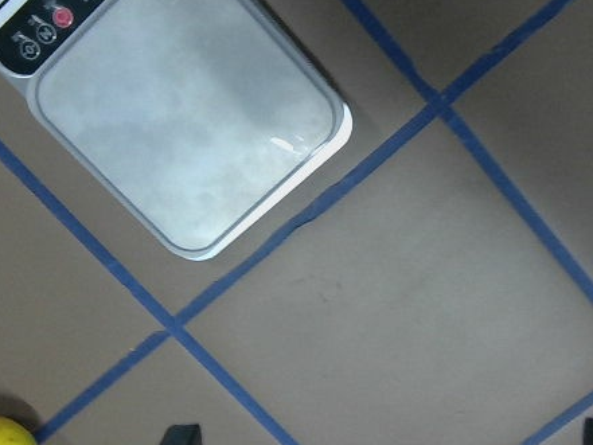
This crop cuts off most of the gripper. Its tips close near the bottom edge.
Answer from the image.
### Can you tell me how I should move the hand, sideways, vertically and forward or back, to get to the silver scale at (135, 41) (meters)?
0.132 to the left, 0.132 up, 0.214 forward

